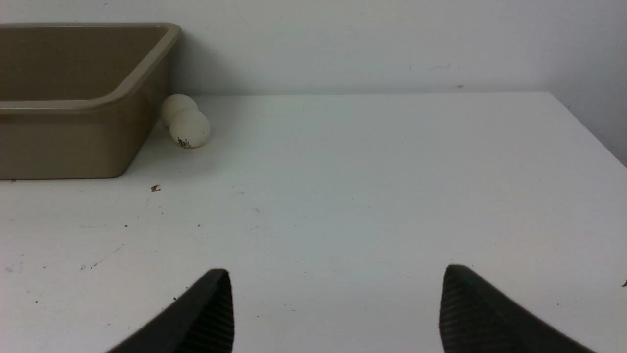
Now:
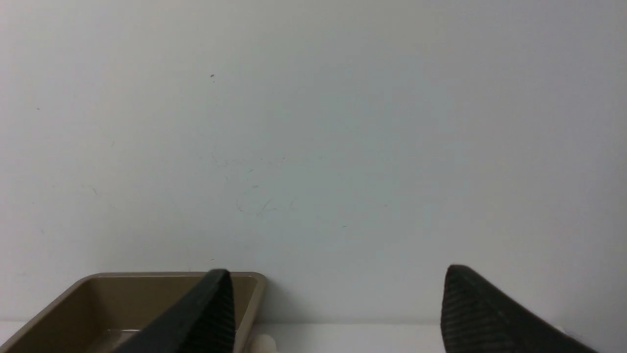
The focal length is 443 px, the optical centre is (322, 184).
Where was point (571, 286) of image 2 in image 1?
[570, 38]
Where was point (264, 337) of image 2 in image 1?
[180, 97]
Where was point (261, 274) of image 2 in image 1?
[176, 25]
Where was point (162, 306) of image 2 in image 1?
[45, 71]
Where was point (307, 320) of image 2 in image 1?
[243, 92]
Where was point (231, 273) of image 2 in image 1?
[133, 24]
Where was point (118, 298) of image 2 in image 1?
out of view
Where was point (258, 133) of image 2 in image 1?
out of view
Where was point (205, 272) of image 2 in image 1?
[97, 24]
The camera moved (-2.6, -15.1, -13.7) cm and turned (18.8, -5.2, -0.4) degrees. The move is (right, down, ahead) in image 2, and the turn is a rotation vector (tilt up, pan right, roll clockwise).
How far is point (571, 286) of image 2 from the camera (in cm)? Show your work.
Match in image 1: (570, 38)
Lens distortion: small
With the camera's turn undone = (570, 38) rotated by (-18.8, 5.2, 0.4) degrees = (612, 187)
Shift in y = 187 - 286 = -99 px
Pixels from centre = 187 - 184 = 3 px
Depth = (focal length · move down - pixels from centre · move ahead) / shift = (443 · (-15.1) - 3 · (-13.7)) / (-99) = (-6689.3 - (-41.1)) / (-99) = -6648.2 / (-99) = 67.2 cm
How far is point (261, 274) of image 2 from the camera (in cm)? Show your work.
Match in image 1: (176, 25)
Lens distortion: small
With the camera's turn undone = (176, 25) rotated by (-18.8, 5.2, 0.4) degrees = (227, 178)
Shift in y = 178 - 274 = -96 px
Pixels from centre = 178 - 184 = -6 px
Depth = (focal length · move down - pixels from centre · move ahead) / shift = (443 · (-15.1) - (-6) · (-13.7)) / (-96) = (-6689.3 - 82.2) / (-96) = -6771.5 / (-96) = 70.5 cm
